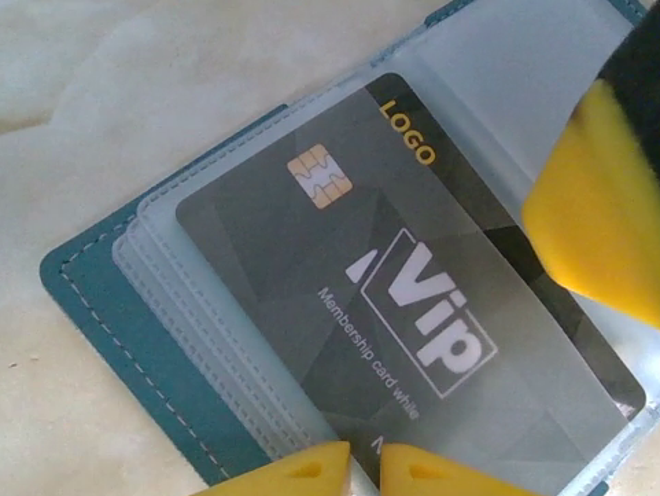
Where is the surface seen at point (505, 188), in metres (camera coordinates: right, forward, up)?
(0.038, 0.116, 0.013)

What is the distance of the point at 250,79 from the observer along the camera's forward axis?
125 mm

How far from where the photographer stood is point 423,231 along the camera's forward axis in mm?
108

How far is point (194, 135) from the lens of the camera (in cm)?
11.9

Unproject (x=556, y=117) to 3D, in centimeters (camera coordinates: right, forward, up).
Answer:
(5.4, 12.7, 3.1)

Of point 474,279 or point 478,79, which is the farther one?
point 478,79

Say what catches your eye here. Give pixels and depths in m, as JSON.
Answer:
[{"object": "card holder", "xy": [111, 311], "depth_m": 0.098}, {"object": "bench", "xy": [70, 51], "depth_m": 0.121}]

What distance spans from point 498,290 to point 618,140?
1.94 inches

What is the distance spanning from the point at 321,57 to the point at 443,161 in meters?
0.04

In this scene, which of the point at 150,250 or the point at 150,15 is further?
the point at 150,15

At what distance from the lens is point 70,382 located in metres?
0.10

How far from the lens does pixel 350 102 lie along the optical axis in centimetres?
11.6

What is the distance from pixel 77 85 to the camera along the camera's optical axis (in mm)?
118

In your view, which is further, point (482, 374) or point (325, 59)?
point (325, 59)

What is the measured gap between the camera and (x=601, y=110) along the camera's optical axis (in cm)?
6.2

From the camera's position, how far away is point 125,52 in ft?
0.40

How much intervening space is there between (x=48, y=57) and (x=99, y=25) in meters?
0.01
